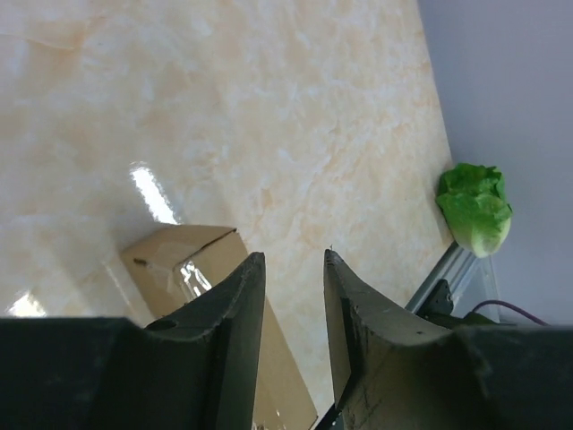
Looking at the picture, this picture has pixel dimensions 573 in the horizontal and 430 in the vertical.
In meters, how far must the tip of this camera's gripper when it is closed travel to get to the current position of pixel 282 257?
0.23

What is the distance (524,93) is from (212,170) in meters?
0.56

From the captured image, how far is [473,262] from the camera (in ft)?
2.35

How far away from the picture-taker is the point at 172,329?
70 mm

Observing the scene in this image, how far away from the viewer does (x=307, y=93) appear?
1.310 feet

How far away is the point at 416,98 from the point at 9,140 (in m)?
0.54

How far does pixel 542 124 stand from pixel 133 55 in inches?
24.92

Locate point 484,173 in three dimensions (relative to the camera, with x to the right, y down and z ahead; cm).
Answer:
(32.4, -7.1, 58.1)

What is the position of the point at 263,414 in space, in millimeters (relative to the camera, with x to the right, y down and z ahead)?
(-19, 140, 245)

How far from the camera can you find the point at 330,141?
427mm

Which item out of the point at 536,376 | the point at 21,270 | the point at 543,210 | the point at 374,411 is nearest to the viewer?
the point at 536,376

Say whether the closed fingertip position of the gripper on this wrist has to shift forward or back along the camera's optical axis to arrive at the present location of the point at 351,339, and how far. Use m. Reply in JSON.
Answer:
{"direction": "back", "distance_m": 0.076}

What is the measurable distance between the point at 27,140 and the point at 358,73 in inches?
14.92

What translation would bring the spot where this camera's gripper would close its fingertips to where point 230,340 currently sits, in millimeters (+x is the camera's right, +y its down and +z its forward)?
(-13, 6, -80)

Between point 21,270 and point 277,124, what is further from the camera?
point 277,124

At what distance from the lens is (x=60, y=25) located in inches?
9.40

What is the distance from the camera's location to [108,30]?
0.26 meters

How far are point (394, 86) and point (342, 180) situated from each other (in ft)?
0.62

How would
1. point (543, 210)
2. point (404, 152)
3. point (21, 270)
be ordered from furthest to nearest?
point (543, 210) > point (404, 152) > point (21, 270)

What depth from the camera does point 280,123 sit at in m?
0.37

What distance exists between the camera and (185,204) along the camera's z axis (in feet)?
0.99

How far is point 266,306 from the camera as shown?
245 millimetres

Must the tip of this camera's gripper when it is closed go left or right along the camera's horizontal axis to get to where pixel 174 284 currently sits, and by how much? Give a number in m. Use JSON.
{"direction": "left", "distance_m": 0.070}

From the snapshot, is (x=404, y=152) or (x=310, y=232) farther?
(x=404, y=152)

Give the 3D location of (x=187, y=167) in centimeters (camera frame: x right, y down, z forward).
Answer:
(-9.0, -4.1, 30.4)

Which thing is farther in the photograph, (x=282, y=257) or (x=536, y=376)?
(x=282, y=257)

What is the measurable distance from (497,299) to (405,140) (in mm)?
517
